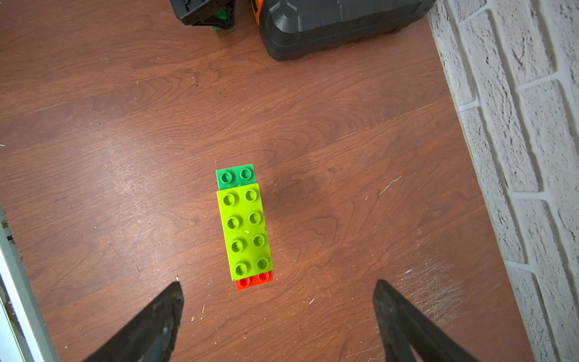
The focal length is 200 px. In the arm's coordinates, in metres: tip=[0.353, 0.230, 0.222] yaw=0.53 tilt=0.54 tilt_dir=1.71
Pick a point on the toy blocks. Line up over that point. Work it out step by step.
Toy blocks: pixel (247, 231)
Spot straight below the gripper: (263, 251)
Offset right in the picture ≈ -0.012 m
Offset up in the picture ≈ 0.014 m
Picture right, in the arm's axes = (cos(yaw), sin(yaw)) = (cos(0.53), sin(0.53)) = (0.863, 0.506)
Picture up, in the arm's axes = (-sin(yaw), cos(yaw)) = (-0.506, 0.863)
Move = offset right · picture right + offset up · picture up = -0.012 · (0.863, 0.506) + 0.014 · (-0.506, 0.863) = (-0.017, 0.006) m
Target = tip + move = (0.353, 0.230) + (-0.017, 0.006) = (0.336, 0.236) m
Distance to move = √((-0.017)² + 0.006²) = 0.018 m
Lined up to begin with (within 0.02 m)? 0.018 < 0.02, so yes
